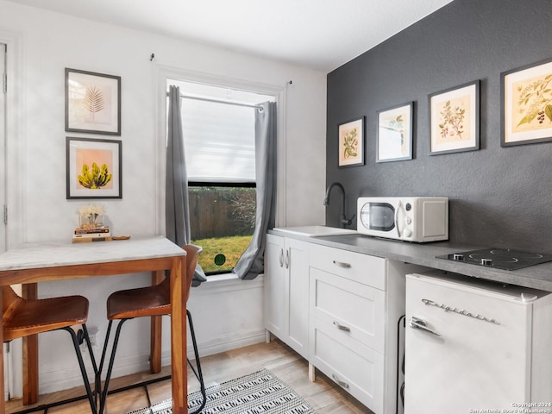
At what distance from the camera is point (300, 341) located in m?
2.30

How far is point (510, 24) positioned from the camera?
67.4 inches

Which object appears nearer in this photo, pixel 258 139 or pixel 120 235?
pixel 120 235

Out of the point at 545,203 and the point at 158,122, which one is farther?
the point at 158,122

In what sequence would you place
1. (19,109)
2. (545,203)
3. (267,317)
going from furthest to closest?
(267,317)
(19,109)
(545,203)

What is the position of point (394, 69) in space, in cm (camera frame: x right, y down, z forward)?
(89, -103, 239)

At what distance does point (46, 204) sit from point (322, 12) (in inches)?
87.1

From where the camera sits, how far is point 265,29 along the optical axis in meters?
2.32

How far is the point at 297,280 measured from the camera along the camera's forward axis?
2354 millimetres

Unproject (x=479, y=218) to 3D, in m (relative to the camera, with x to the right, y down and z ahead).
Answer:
(1.19, 0.07, 1.86)

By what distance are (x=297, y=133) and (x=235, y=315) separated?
1.72 m

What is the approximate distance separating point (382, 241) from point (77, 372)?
2220 mm

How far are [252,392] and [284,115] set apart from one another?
86.7 inches

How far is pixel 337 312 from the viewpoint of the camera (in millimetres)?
1954

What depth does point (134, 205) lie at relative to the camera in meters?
2.34

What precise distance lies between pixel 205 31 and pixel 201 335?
234 cm

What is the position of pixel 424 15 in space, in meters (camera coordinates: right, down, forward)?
(1.00, -1.28, 2.14)

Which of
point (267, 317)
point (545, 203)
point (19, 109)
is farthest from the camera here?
point (267, 317)

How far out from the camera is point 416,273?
154 cm

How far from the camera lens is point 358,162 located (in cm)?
273

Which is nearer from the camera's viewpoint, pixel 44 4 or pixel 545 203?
pixel 545 203

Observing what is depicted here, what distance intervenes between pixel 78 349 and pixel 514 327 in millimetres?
1860

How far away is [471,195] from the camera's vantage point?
1903 millimetres
